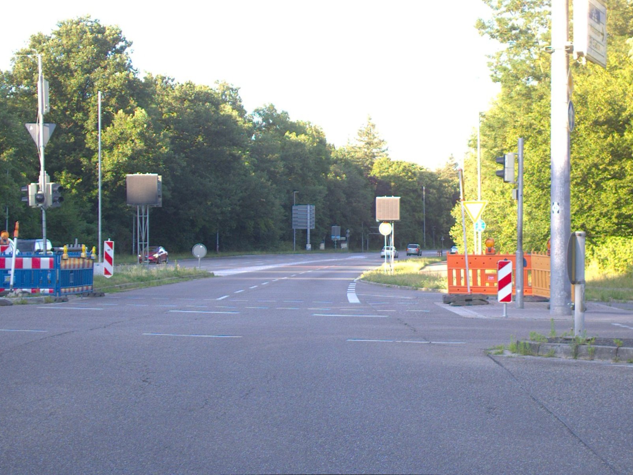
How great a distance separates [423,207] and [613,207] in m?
14.5

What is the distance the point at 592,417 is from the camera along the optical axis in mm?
10493

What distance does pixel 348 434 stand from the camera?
9526 millimetres

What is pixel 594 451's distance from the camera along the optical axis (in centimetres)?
888

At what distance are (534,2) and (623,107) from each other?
20582 millimetres

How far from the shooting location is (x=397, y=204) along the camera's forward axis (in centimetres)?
6406

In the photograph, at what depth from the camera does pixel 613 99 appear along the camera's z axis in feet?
171

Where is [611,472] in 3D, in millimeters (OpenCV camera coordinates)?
(1764, 1394, 8104)

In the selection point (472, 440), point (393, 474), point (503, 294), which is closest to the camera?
point (393, 474)

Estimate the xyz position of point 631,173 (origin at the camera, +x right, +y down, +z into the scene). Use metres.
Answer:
(12.13, -2.47, 52.16)

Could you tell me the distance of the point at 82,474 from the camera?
810 centimetres

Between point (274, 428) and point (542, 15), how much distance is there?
64133mm

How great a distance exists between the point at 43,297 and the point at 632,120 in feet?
99.8

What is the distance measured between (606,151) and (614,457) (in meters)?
44.0

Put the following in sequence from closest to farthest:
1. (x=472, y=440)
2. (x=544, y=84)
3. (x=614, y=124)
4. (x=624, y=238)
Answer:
(x=472, y=440)
(x=624, y=238)
(x=614, y=124)
(x=544, y=84)

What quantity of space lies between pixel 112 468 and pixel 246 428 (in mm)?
1665

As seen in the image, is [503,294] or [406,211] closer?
[503,294]

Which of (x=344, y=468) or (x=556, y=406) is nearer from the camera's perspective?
(x=344, y=468)

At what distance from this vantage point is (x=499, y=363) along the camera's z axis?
14.4m

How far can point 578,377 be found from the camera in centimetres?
1299

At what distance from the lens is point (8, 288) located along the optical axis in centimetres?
3099

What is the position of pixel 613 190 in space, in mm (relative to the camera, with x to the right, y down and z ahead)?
(11435, -1806, 52150)

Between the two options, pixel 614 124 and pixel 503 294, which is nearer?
pixel 503 294
